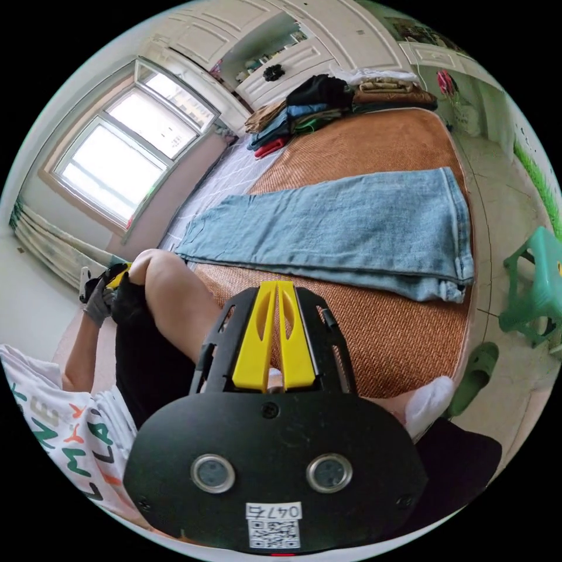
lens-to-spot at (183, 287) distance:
283 mm
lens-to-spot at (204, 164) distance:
1657 mm
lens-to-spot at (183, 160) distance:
1457 mm
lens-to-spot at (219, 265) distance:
459 mm
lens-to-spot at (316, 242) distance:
267 mm
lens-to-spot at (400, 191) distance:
199 mm
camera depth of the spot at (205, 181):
1611 mm
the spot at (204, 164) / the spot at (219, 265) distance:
2091 mm
